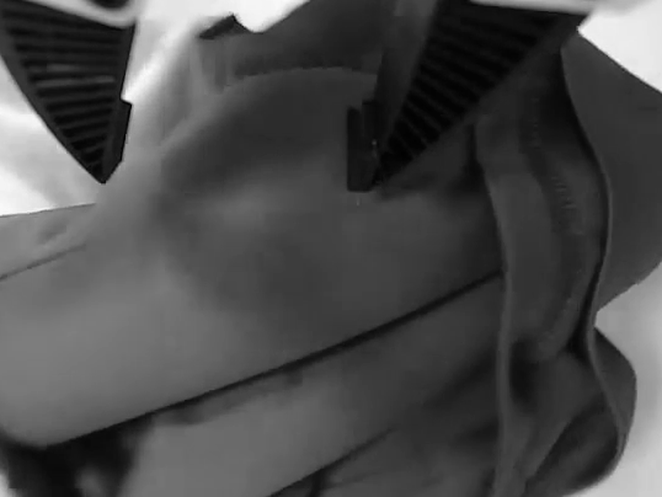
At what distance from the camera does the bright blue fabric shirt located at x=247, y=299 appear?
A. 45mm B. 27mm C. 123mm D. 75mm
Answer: C
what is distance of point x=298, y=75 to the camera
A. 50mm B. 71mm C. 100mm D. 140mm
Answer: D
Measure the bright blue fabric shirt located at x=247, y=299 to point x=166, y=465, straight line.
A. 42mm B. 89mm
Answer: A
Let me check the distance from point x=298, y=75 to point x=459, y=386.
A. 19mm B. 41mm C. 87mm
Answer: C
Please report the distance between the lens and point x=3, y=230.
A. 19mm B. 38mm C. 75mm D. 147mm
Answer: D
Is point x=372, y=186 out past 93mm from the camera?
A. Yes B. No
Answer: A
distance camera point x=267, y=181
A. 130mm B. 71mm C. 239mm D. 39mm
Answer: A
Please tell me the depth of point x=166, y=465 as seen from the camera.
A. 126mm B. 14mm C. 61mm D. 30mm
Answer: A
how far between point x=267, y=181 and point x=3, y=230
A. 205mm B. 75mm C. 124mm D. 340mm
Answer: B
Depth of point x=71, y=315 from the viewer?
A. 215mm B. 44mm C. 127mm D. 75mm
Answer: C
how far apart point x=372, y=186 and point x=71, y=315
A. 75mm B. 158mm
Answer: A
